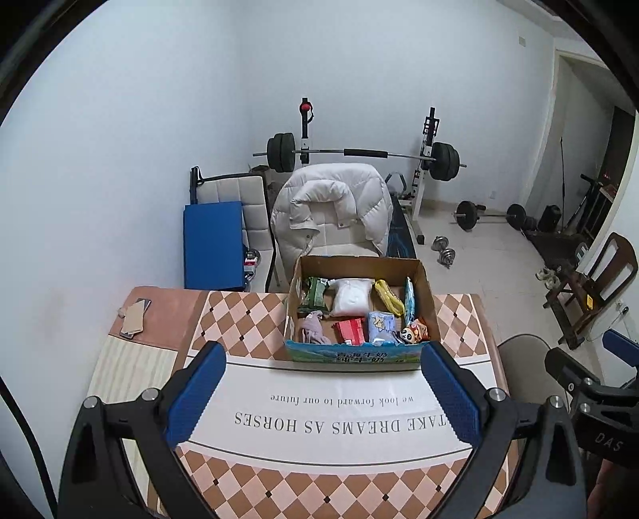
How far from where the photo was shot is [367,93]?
1.56m

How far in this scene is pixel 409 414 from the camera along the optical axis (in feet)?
1.50

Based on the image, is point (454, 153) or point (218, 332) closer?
point (218, 332)

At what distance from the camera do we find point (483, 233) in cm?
210.4

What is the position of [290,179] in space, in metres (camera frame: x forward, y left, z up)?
(1.074, 0.135, 0.439)

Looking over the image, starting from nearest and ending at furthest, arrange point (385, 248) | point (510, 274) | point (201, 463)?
1. point (201, 463)
2. point (385, 248)
3. point (510, 274)

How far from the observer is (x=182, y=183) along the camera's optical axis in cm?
98.3

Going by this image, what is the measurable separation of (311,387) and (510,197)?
9.840ft

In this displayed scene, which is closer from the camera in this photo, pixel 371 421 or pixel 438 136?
pixel 371 421

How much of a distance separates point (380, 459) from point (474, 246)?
2.16 meters

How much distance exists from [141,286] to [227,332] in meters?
0.44

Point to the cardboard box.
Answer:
(360, 355)

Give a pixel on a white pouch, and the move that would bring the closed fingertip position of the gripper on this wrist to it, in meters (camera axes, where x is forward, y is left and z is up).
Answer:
(352, 298), offset (0.485, -0.082, -0.025)

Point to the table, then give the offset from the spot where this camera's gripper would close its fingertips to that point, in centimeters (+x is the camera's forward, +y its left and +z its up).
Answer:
(240,319), offset (51.4, 21.8, -9.1)

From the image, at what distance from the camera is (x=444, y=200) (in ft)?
7.48

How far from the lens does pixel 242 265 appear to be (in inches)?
42.98

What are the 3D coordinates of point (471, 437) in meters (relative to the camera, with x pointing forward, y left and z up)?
(0.061, -0.055, -0.059)

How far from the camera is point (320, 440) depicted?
429 millimetres

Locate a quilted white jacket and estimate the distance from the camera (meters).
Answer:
(332, 208), 1.160 meters

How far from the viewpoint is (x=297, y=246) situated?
123.8 cm

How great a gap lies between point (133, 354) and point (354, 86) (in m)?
2.16
